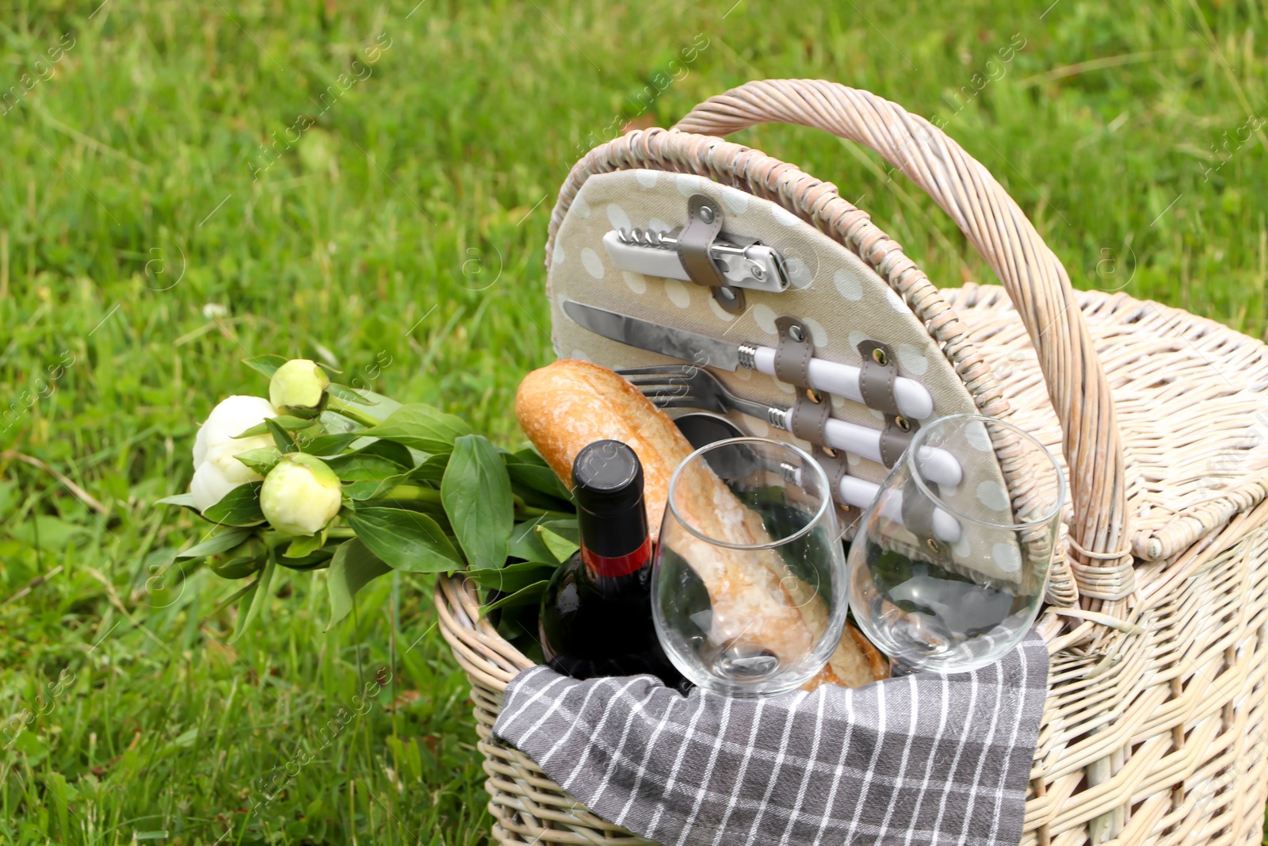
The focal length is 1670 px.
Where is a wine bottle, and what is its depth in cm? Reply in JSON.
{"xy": [605, 575], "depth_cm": 78.6}
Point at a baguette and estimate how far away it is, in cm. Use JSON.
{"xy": [710, 509], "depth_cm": 80.6}
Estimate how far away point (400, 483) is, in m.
0.896
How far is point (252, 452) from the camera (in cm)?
82.7
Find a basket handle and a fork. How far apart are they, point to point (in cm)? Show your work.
Basket handle: at (998, 251), depth ≈ 78.9 cm
Fork: at (779, 418), depth ≈ 91.8 cm
Gap across the image ≈ 12.1 cm
Depth gap = 91.8 - 78.9 = 12.9 cm
Straight-line distance = sqrt(gap across the image^2 + depth gap^2) = sqrt(12.1^2 + 12.9^2) = 17.7 cm
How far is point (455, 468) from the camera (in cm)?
89.1
